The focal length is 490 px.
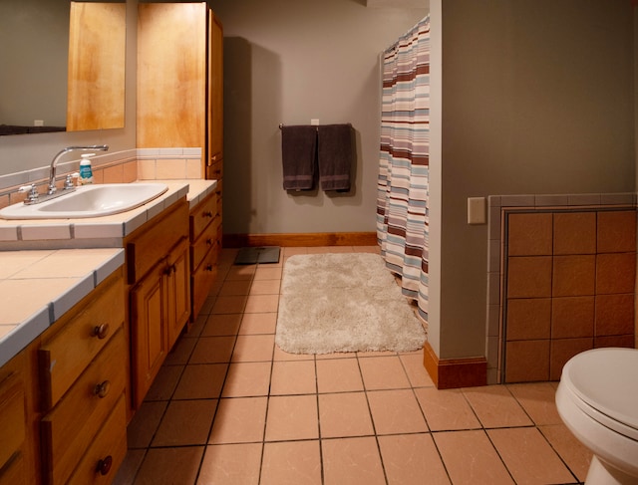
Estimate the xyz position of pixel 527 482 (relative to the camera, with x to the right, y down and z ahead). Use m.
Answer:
(0.64, 0.73, 1.50)

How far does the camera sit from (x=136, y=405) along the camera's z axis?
5.41ft

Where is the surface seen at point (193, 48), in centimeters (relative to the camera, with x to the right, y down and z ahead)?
(-84, -131, 331)

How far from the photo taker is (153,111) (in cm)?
332

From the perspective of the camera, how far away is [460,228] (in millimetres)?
1957

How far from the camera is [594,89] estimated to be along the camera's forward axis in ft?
6.39

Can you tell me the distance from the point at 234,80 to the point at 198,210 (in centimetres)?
210

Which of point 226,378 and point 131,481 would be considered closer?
point 131,481

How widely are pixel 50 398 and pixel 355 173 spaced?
151 inches

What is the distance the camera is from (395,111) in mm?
3508

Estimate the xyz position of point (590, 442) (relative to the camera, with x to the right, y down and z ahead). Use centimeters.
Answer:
(63, 46, 114)

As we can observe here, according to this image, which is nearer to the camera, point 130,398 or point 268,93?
point 130,398

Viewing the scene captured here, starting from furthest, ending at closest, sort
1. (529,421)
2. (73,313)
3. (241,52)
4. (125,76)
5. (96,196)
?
(241,52) → (125,76) → (96,196) → (529,421) → (73,313)

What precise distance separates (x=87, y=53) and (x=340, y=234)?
269 centimetres

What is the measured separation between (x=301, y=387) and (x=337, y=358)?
1.07 ft

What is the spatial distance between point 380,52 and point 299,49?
72 cm

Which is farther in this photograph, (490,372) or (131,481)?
(490,372)

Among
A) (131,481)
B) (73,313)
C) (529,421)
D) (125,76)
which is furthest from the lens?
(125,76)

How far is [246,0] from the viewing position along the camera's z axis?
14.0ft

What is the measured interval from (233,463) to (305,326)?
1.15 meters

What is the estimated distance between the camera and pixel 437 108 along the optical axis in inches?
76.3

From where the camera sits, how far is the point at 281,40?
14.2ft

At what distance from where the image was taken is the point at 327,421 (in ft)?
6.04
